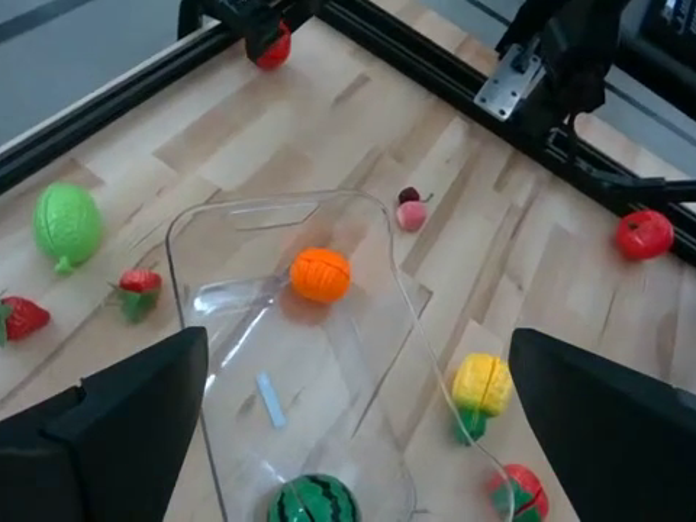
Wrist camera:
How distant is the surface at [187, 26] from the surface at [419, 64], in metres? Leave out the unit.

0.303

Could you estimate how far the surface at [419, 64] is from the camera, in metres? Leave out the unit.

0.640

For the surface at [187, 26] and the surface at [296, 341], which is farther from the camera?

surface at [187, 26]

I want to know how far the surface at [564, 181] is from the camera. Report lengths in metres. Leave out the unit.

0.637

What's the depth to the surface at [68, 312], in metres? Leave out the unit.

0.353

